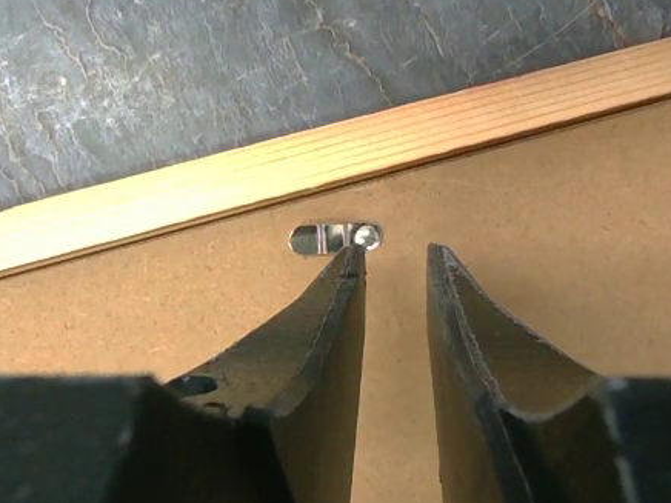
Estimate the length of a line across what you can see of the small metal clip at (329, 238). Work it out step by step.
Actual size ~ 2.4 cm
Endpoints: (290, 238), (380, 238)
Size in pixels = 380 - 290 = 90 px
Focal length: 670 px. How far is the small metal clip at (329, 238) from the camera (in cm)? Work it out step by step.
Depth = focal length * actual size / size in pixels = 670 * 2.4 / 90 = 17.9 cm
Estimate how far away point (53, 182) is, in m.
0.180
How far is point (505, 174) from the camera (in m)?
0.178
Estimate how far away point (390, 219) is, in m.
0.177
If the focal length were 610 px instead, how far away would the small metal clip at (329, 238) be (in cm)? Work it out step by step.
Depth = focal length * actual size / size in pixels = 610 * 2.4 / 90 = 16.3 cm
